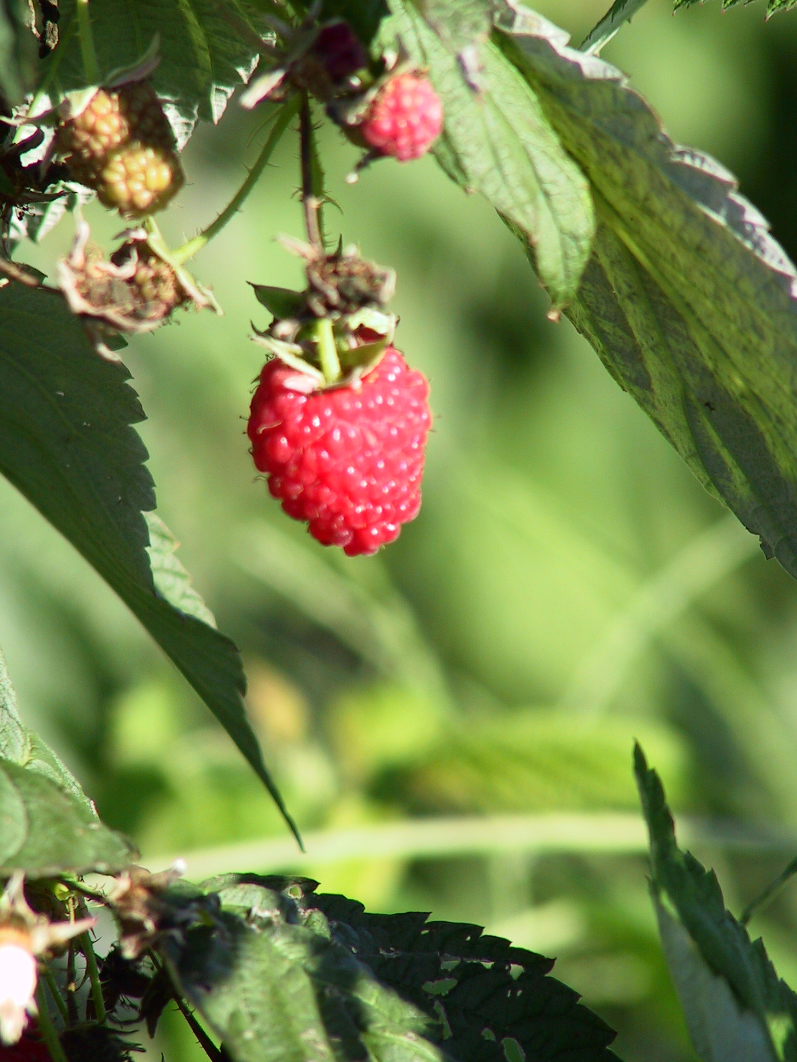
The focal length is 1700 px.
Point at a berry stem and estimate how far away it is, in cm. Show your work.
Pixel: (243, 189)
Opposite edges: (182, 264), (299, 100)
Size in pixels = √((299 − 182)² + (264 − 100)²) = 201 px
Actual size ≈ 1.9 cm
Distance from the camera = focal length × actual size ÷ size in pixels = 1700 × 1.9 ÷ 201 = 16.1 cm
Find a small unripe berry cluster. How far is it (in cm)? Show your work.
Pixel: (123, 150)
Opposite edges: (95, 95), (155, 209)
Size in pixels = √((155 − 95)² + (209 − 95)²) = 129 px
Actual size ≈ 1.2 cm
Distance from the camera = focal length × actual size ÷ size in pixels = 1700 × 1.2 ÷ 129 = 15.8 cm
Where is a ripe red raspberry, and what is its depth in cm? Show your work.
Pixel: (344, 450)
Opposite edges: (274, 359), (399, 529)
Size in pixels = √((399 − 274)² + (529 − 359)²) = 211 px
Actual size ≈ 2.2 cm
Distance from the camera = focal length × actual size ÷ size in pixels = 1700 × 2.2 ÷ 211 = 17.7 cm
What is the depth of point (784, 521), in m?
0.17
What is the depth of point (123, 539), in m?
0.16
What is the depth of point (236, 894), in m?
0.17
